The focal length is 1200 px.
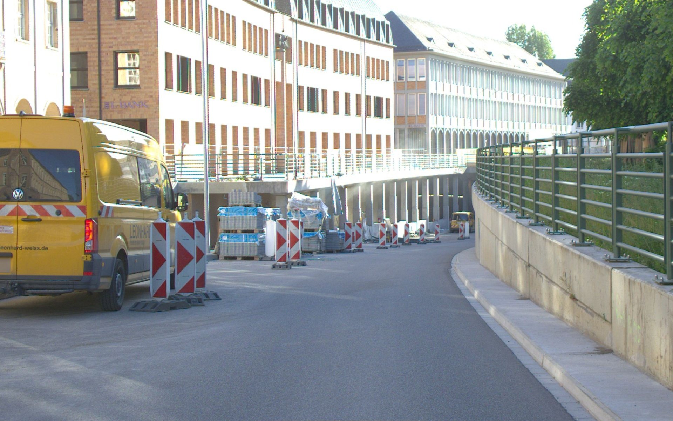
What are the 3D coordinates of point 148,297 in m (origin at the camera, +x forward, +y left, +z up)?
(18.28, 2.83, -1.37)

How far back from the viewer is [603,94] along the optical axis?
53.5m

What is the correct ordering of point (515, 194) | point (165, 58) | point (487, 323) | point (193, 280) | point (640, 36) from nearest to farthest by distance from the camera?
1. point (487, 323)
2. point (193, 280)
3. point (515, 194)
4. point (640, 36)
5. point (165, 58)

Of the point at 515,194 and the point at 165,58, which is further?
the point at 165,58

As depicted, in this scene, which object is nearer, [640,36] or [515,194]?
[515,194]

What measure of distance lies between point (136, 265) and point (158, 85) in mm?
51214

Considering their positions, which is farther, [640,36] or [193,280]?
[640,36]

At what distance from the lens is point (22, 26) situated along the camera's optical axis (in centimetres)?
4837

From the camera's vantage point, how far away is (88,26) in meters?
67.1

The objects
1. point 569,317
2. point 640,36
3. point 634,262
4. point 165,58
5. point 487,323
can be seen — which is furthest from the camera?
point 165,58

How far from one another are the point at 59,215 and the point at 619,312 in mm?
7274

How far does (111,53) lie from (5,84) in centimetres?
2066

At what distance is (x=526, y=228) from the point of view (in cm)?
1821

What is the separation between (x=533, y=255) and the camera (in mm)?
17244

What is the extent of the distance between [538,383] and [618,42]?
38013mm

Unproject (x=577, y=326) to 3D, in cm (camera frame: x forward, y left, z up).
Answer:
(1287, -261, -128)

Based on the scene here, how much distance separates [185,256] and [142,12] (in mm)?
52409

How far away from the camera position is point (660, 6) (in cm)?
3316

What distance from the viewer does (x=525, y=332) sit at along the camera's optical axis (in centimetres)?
1284

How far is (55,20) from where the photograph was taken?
172 ft

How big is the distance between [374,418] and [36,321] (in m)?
7.33

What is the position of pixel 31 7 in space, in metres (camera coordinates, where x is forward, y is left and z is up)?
(50.13, 12.65, 8.24)

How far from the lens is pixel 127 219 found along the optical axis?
15.4m
